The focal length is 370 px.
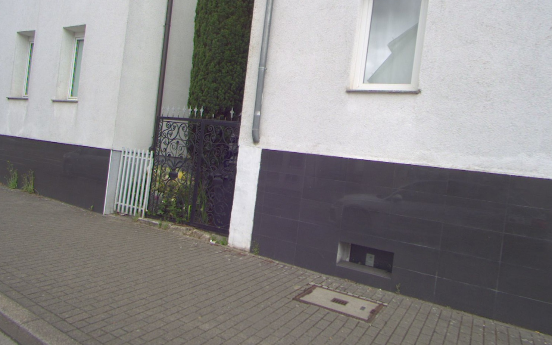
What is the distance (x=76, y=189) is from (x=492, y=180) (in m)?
7.09

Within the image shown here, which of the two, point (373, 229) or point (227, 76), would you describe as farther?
point (227, 76)

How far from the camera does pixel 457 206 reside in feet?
13.3

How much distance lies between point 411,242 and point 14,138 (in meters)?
8.72

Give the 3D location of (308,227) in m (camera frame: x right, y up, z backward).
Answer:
(0.44, -0.71, -4.93)

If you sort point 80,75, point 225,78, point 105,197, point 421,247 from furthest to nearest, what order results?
point 80,75
point 105,197
point 225,78
point 421,247

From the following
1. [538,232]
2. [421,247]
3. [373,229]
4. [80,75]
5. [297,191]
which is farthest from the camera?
[80,75]

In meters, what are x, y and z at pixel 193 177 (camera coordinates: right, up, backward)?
(-1.64, -0.10, -7.39)

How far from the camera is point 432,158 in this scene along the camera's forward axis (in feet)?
13.9

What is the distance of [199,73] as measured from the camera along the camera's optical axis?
6.43m

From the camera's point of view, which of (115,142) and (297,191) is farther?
(115,142)

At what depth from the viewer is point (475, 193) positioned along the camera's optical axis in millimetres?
3950

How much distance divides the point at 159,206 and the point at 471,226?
5.10 metres

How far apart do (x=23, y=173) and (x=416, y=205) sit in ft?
26.8

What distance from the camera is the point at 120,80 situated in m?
6.83

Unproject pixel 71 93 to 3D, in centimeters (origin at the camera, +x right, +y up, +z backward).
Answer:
(-435, 161, -798)

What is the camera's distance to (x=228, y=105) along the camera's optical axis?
20.9ft

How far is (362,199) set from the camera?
4602mm

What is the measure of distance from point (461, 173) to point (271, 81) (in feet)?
9.24

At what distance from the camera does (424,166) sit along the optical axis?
4.27m

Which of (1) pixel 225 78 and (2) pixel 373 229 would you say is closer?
(2) pixel 373 229

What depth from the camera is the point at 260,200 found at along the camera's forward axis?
209 inches

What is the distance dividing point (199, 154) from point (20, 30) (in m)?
5.75
